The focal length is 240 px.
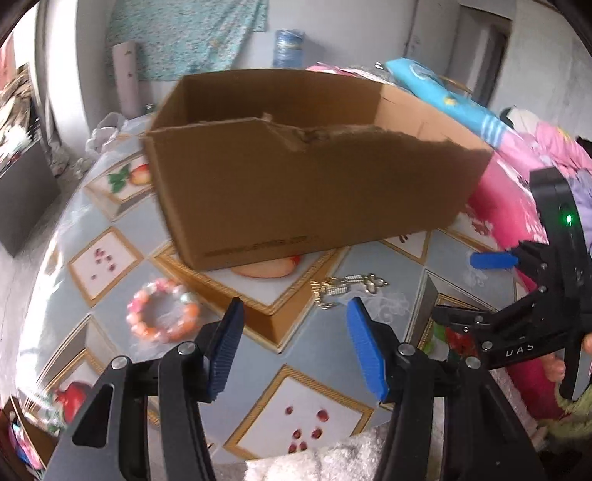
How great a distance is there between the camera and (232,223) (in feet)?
0.486

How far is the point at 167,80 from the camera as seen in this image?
1.612m

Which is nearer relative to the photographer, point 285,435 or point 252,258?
point 285,435

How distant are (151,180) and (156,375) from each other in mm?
97

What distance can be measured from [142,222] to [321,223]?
0.177 meters

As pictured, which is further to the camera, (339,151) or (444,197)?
(444,197)

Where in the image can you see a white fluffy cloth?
(315, 465)

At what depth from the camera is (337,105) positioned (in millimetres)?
319

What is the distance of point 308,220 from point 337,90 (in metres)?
0.255

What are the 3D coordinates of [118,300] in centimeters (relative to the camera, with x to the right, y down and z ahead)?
(-14.2, 4.7, 14.6)

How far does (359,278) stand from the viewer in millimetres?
192

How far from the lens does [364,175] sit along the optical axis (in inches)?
5.86

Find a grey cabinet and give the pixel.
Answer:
(12, 202)

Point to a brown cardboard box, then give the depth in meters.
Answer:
(308, 188), 0.144 meters

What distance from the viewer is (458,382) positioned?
0.183ft

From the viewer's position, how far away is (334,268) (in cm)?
19.6

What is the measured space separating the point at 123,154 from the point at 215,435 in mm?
398

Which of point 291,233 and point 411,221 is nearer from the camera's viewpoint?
point 291,233

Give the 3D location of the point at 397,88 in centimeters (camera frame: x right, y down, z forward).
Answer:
(15.4, -23.2, 28.3)

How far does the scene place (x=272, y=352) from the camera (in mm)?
143
